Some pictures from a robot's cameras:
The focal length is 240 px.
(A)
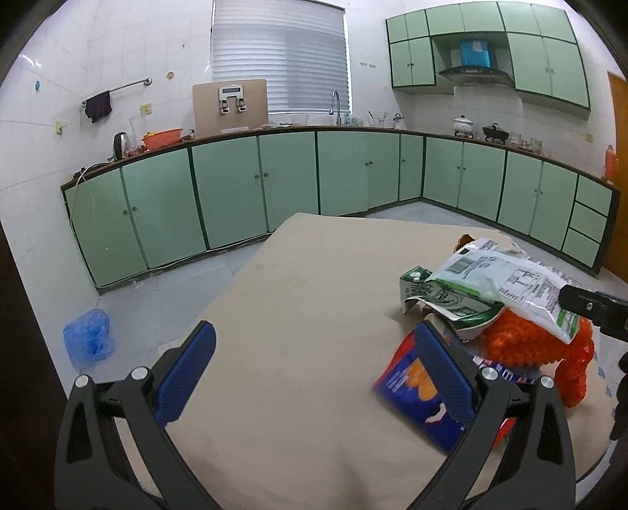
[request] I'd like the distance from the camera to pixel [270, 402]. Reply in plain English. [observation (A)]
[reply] Measured from the camera, pixel [270, 402] is 188 millimetres away.
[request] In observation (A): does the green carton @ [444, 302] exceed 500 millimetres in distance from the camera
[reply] nope
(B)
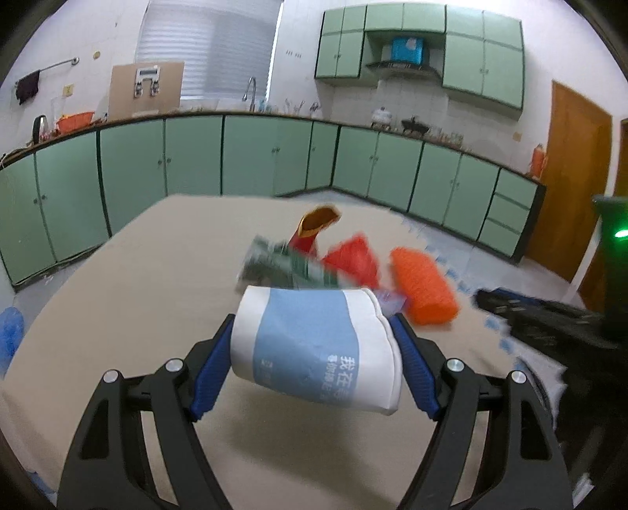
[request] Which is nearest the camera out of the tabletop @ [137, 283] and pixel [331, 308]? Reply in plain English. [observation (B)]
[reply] Of the tabletop @ [137, 283] and pixel [331, 308], the one in front from the camera's view is pixel [331, 308].
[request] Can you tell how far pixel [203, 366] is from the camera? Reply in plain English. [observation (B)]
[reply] The distance between the camera and pixel [203, 366] comes out to 75 millimetres.
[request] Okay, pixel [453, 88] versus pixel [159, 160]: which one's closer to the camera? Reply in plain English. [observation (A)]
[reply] Between pixel [453, 88] and pixel [159, 160], the lens is nearest to pixel [159, 160].
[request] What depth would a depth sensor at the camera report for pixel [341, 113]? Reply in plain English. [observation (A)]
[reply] From the lens, pixel [341, 113] is about 2133 millimetres away.
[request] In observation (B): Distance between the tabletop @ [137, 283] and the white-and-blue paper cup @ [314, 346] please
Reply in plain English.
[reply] The vector from the tabletop @ [137, 283] to the white-and-blue paper cup @ [314, 346] has a length of 252 millimetres.
